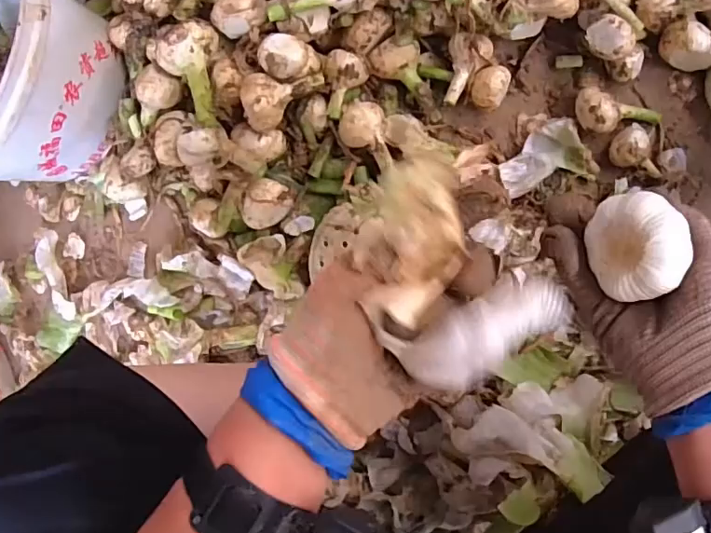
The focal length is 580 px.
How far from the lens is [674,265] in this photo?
252 millimetres

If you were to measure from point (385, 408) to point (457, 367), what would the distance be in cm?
4.5

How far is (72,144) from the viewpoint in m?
0.596

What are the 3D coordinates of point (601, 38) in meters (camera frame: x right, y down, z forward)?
(0.227, -0.234, 0.499)

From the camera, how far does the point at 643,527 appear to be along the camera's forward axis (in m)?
0.222

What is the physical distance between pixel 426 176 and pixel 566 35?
432 millimetres

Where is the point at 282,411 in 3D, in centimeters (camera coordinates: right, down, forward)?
(-3.4, 6.3, 25.0)

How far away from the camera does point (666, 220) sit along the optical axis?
0.813 feet

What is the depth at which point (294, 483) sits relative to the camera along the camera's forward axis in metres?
0.256

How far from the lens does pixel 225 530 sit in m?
0.239

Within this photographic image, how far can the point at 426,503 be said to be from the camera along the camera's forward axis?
540 mm

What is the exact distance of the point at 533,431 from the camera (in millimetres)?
451

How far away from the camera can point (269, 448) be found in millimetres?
255

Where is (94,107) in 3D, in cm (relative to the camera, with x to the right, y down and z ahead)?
(-29.6, -18.6, 58.5)
